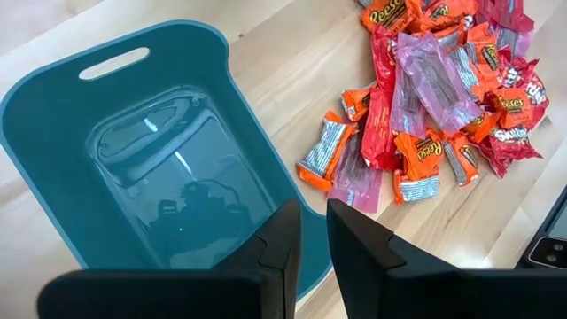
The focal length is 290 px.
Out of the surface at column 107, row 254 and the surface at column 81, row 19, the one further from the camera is the surface at column 81, row 19.
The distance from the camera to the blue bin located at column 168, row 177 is 9.8 in.
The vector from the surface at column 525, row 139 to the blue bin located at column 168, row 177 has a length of 16.6 in.
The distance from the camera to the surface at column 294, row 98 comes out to 11.6 in.
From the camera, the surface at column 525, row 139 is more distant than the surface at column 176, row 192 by 4.2 in.
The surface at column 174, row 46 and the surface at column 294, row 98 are 5.0 in apart.
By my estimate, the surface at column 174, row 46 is 8.1 in from the camera.
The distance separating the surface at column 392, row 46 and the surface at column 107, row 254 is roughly 13.0 in.
